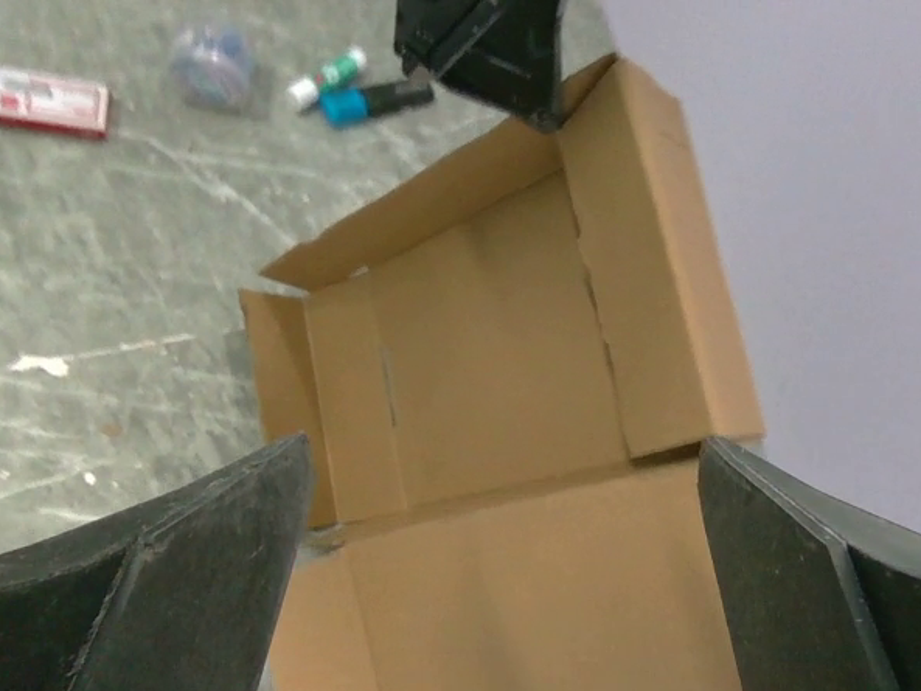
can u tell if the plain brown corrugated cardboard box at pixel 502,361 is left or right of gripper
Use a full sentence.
The plain brown corrugated cardboard box at pixel 502,361 lies to the gripper's left.
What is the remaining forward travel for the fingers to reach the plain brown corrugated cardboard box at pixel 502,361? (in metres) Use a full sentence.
In the gripper's forward direction, the gap from the tips to the plain brown corrugated cardboard box at pixel 502,361 measures 0.193 meters.
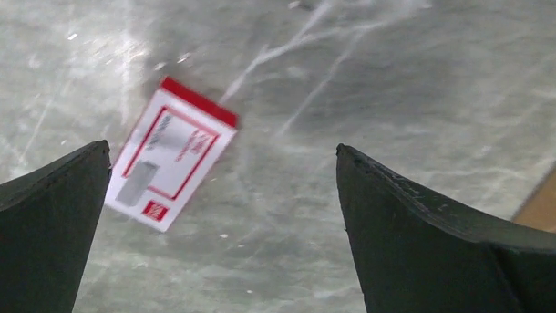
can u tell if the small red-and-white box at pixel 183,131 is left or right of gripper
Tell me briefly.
The small red-and-white box lies to the gripper's left.
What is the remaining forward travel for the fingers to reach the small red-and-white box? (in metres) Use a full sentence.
In the gripper's forward direction, the gap from the tips to the small red-and-white box measures 0.017 meters.
